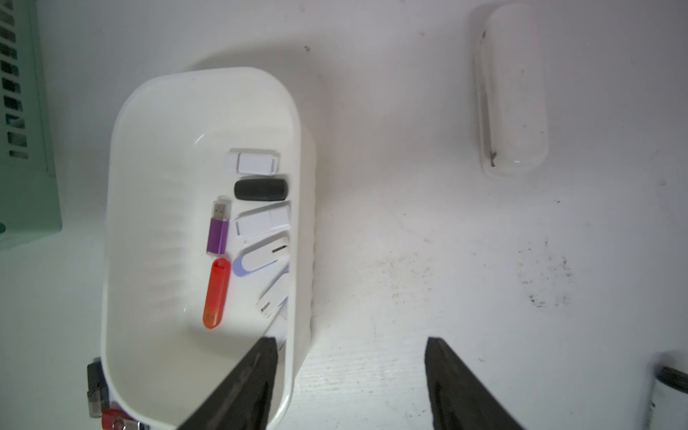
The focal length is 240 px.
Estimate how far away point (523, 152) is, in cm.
15.0
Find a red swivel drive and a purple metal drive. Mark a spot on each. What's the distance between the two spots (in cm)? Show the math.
Red swivel drive: pixel (218, 282), depth ~ 23.1 cm
Purple metal drive: pixel (218, 230), depth ~ 23.4 cm
Gap across the image ~ 4.7 cm
Depth gap = 23.4 - 23.1 = 0.3 cm
Total distance = sqrt(gap across the image**2 + depth gap**2) = sqrt(4.7**2 + 0.3**2) = 4.7 cm
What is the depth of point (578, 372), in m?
0.174
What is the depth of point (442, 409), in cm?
8.4
